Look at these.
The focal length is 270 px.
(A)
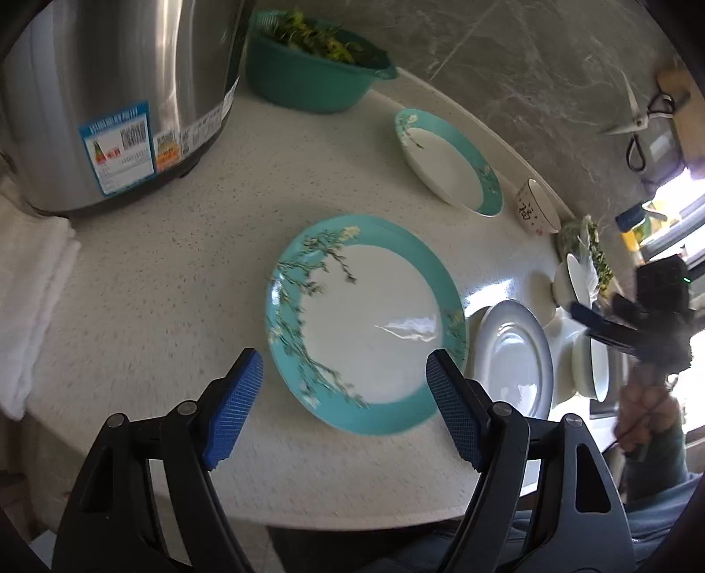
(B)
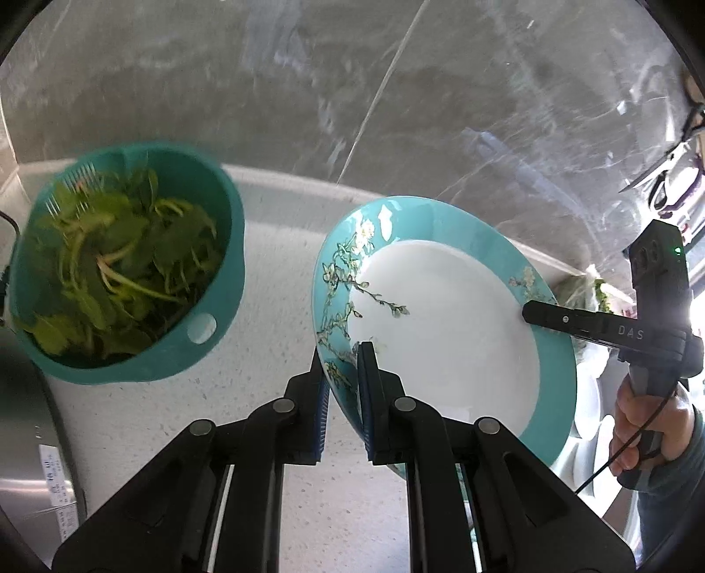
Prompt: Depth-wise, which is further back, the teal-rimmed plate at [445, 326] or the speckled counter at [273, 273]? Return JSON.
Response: {"answer": "speckled counter"}

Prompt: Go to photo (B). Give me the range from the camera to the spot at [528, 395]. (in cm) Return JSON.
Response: {"answer_cm": 15.1}

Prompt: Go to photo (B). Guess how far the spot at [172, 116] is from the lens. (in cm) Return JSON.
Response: {"answer_cm": 14.5}

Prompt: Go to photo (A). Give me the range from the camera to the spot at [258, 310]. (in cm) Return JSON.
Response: {"answer_cm": 20.9}

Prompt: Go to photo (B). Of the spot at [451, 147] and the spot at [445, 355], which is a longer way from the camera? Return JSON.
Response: {"answer": "spot at [451, 147]"}

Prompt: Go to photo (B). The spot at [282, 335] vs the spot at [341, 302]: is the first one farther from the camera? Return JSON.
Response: {"answer": true}

